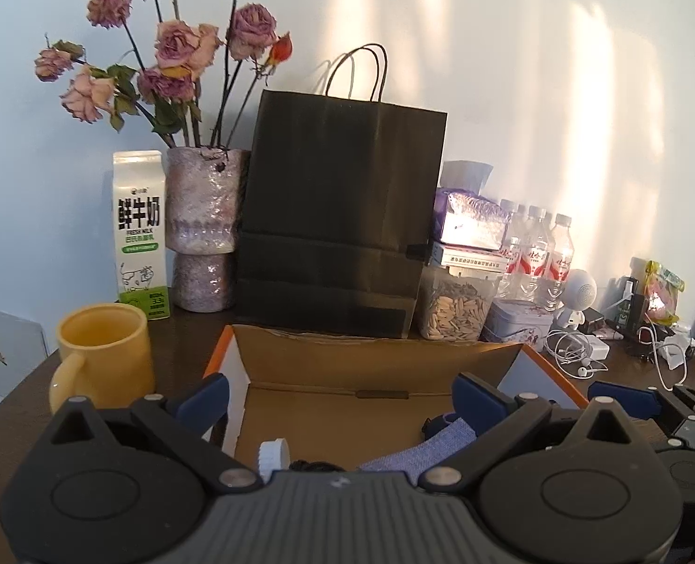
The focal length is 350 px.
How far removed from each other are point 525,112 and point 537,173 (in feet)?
0.380

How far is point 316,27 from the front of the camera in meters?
0.462

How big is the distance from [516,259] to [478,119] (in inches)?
9.85

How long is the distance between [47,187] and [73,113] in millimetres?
376

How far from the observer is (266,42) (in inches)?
12.65

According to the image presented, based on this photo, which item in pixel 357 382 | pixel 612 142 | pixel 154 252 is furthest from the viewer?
pixel 612 142

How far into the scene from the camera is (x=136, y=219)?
386mm

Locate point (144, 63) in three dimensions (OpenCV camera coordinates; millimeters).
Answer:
(-349, -384, 444)

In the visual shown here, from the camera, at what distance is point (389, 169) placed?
0.444m

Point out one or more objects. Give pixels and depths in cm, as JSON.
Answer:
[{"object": "small white ribbed cap", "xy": [272, 453], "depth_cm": 21.8}, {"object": "yellow ceramic mug", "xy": [105, 347], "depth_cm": 23.4}, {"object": "tall black paper bag", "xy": [339, 221], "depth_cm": 46.2}]

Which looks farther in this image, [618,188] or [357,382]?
[618,188]

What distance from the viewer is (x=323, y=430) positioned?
0.986ft

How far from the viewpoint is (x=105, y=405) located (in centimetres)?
24.5

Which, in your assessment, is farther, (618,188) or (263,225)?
(618,188)

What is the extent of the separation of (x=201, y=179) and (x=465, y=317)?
0.422 metres

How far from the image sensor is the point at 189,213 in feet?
1.405

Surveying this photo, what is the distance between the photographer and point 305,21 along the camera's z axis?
1.500ft

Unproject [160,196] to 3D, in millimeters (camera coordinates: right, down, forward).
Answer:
(-242, -112, 398)
